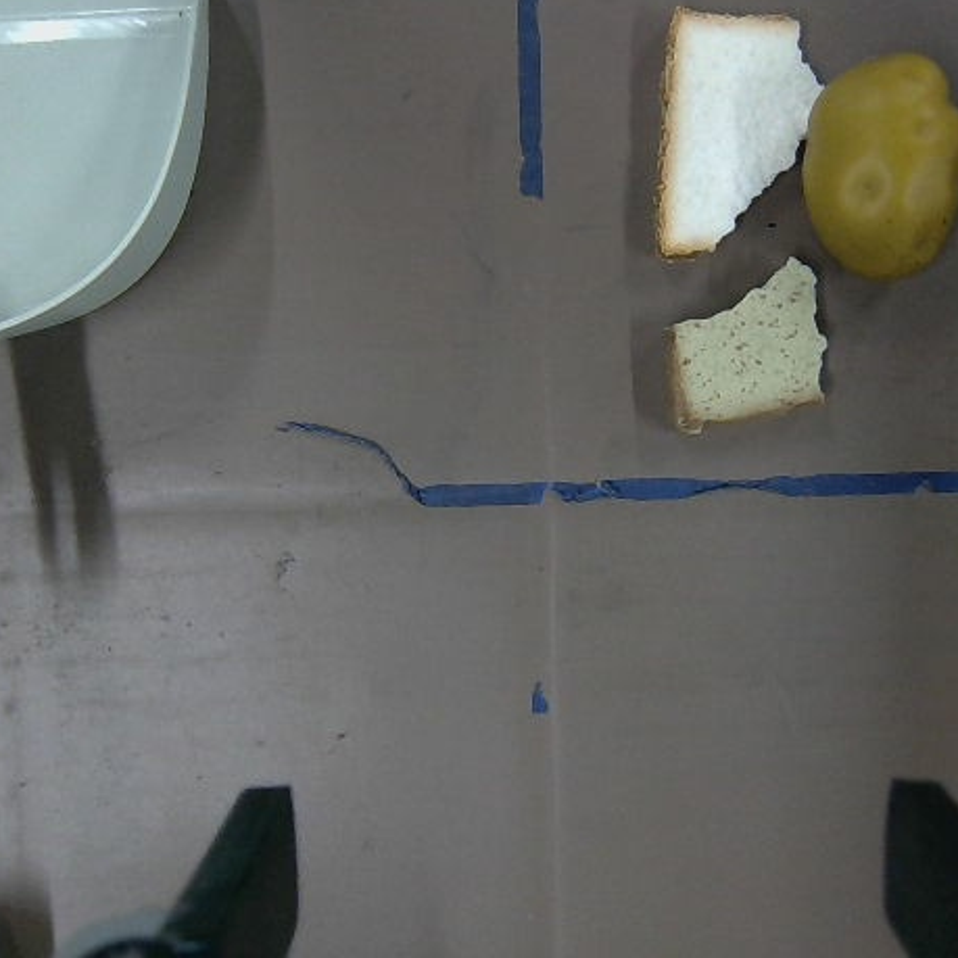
If this photo were cut into a left photo and a right photo, which one, left or right, would the shiny pale green dustpan mostly be missing from?
Answer: right
If the camera had to face the shiny pale green dustpan squarely, which way would it rotate, left or right?
Answer: left
